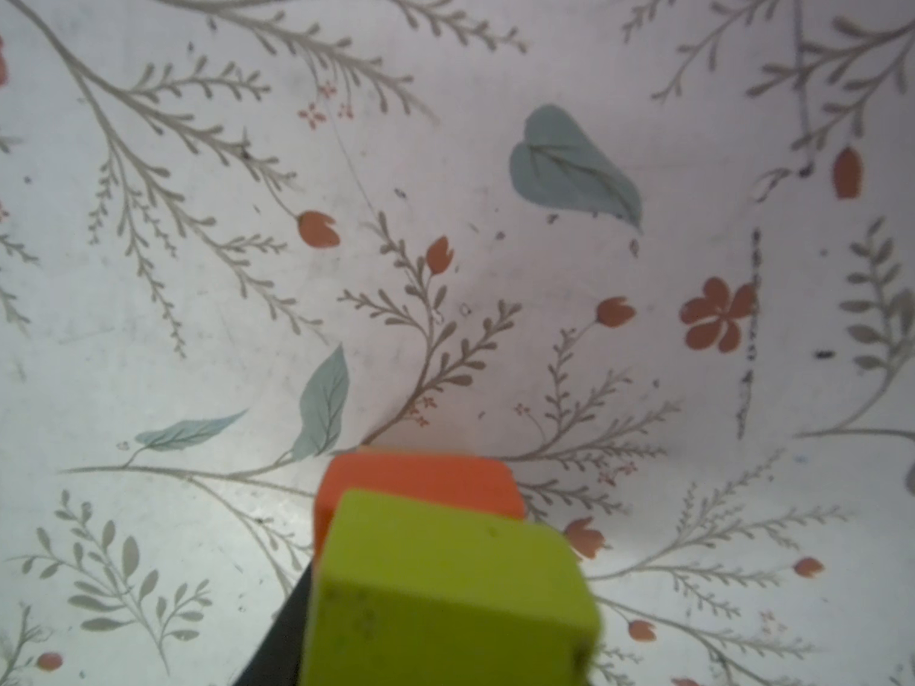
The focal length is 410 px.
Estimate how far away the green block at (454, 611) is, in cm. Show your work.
Physical size ≈ 2.9 cm
Opposite edges: (310, 594), (599, 629)
Size in pixels = √((599 - 310)² + (629 - 594)²) = 291 px
Depth = focal length · physical size / size in pixels = 410 · 2.9 / 291 = 4.1 cm
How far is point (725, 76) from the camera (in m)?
0.084
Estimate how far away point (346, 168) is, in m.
0.089
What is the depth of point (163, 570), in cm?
10.9
